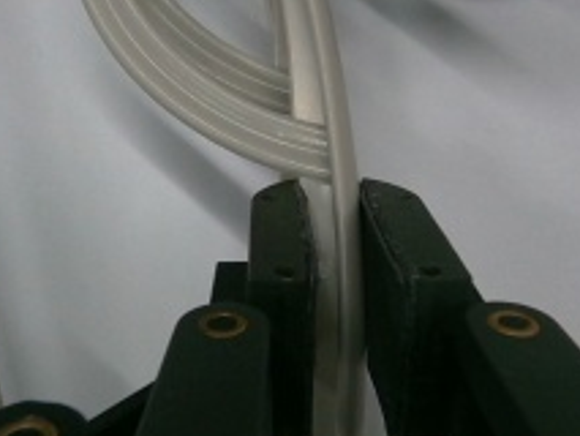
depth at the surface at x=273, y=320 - 0.077 meters
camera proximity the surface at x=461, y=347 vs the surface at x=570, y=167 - the surface at x=461, y=347
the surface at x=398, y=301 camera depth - 0.079 meters
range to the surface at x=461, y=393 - 0.075 meters
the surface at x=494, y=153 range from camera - 0.144 meters
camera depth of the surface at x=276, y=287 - 0.077 meters
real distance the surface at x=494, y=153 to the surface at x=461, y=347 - 0.083 meters
